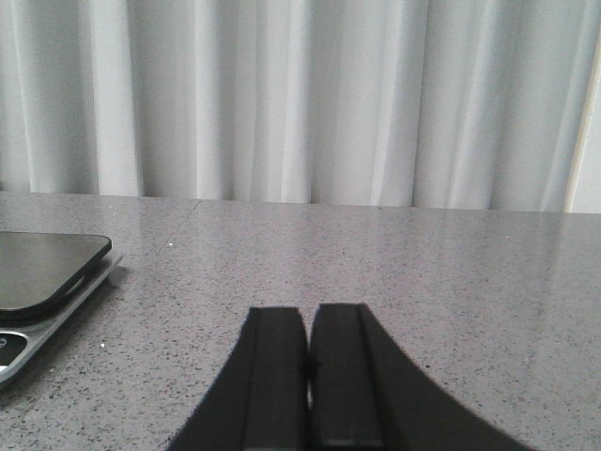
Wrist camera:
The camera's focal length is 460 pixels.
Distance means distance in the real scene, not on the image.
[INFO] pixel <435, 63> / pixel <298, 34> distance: 20.7 cm
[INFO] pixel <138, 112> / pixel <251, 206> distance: 21.9 cm
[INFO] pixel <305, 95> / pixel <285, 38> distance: 8.4 cm
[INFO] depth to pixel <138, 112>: 69.6 cm
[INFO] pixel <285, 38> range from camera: 67.1 cm
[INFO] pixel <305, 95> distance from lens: 68.5 cm
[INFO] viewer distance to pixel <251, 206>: 69.3 cm
